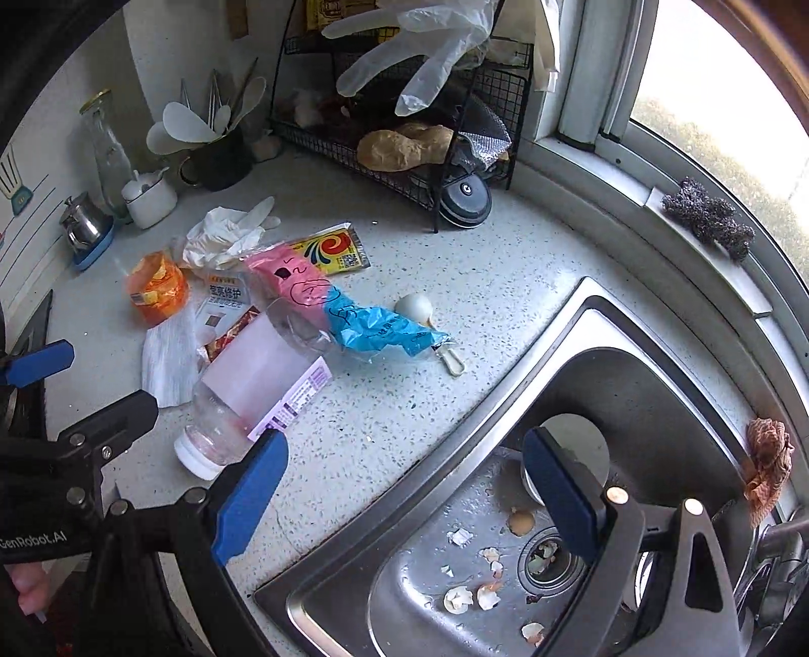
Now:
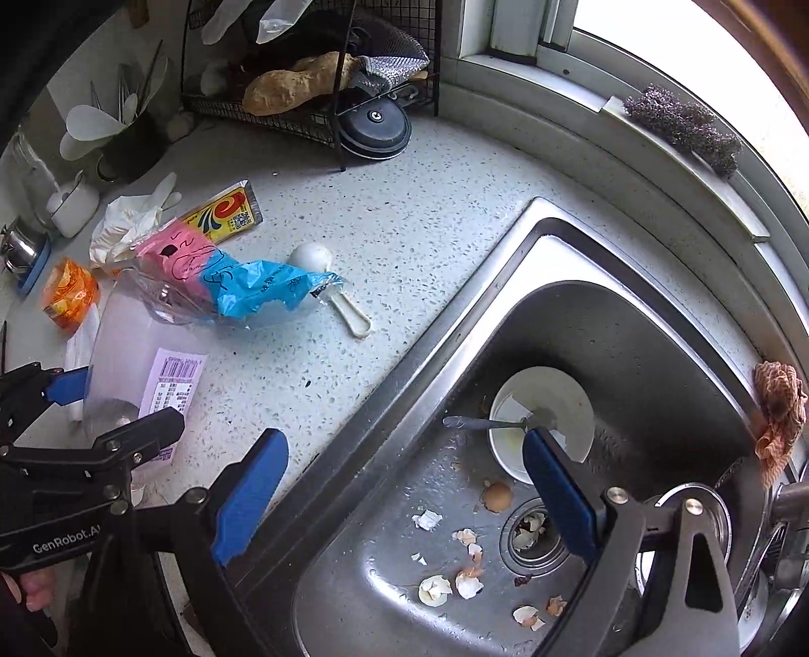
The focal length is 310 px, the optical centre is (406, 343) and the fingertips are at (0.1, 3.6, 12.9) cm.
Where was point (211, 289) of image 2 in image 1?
[332, 320]
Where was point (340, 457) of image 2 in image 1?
[434, 465]
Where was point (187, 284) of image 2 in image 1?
[307, 310]
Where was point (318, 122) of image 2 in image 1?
[416, 184]
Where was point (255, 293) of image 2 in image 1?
[373, 333]
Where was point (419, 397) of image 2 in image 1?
[495, 425]
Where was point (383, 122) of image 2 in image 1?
[472, 195]
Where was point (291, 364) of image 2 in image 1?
[400, 389]
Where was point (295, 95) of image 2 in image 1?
[408, 160]
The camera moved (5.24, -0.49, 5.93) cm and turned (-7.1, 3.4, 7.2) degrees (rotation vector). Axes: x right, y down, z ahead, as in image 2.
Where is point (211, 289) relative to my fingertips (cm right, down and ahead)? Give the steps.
Match in image 1: (332, 320)
Lens distortion: too large to triangulate
Depth by eye ≈ 16.2 cm
Right of the camera ≈ -12.1 cm
Down from the camera ≈ -3.3 cm
Offset = (right, down, depth) - fingertips = (-12.1, -3.3, 16.2) - (0.1, 3.6, 12.9) = (-12.2, -6.9, 3.3) cm
If I closed now, would that point be between the fingertips? no
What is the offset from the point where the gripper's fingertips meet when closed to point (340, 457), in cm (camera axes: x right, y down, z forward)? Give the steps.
Match in image 1: (434, 465)
Lens distortion: too large to triangulate
Depth by eye ≈ 15.6 cm
Right of the camera ≈ -3.6 cm
Down from the camera ≈ 6.1 cm
Offset = (right, down, depth) - fingertips = (-3.6, 6.1, 15.6) - (0.1, 3.6, 12.9) = (-3.7, 2.5, 2.7) cm
If I closed now, would that point be between the fingertips? no
